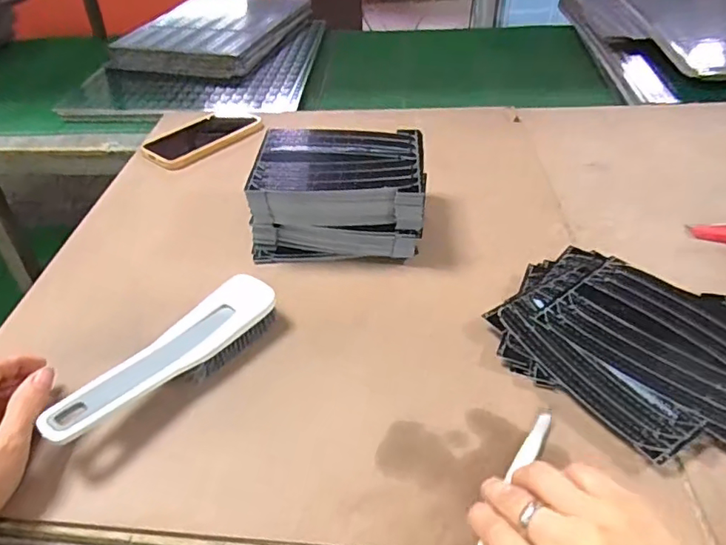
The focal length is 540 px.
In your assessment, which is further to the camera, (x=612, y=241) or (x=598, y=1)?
(x=598, y=1)

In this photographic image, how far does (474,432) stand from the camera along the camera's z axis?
0.387 m

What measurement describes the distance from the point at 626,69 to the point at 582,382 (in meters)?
0.773

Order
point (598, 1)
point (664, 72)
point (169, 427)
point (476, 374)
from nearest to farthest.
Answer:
point (169, 427) → point (476, 374) → point (664, 72) → point (598, 1)

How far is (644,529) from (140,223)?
51.1cm

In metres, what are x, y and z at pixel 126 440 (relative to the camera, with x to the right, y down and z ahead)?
(-0.169, 0.120, 0.374)

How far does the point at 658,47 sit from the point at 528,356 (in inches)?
31.23

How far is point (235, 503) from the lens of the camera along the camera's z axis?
1.121ft

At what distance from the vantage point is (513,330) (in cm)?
44.5

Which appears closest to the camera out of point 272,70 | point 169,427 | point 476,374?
point 169,427

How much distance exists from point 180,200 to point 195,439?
1.038 feet

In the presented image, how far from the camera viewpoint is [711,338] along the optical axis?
0.438 metres

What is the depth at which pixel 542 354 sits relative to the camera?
1.400ft

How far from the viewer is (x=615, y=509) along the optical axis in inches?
10.95

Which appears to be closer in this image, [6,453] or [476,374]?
[6,453]

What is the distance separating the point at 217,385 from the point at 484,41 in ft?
3.130

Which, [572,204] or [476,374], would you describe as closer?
[476,374]

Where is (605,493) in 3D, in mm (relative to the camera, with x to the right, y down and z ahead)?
(123, 113, 290)

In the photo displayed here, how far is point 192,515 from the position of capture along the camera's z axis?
335 millimetres

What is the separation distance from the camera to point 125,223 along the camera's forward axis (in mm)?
572

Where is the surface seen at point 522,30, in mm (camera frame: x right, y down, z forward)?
(315, -482, 1109)

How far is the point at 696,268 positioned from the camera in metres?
0.527

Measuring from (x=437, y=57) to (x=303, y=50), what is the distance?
0.272 m
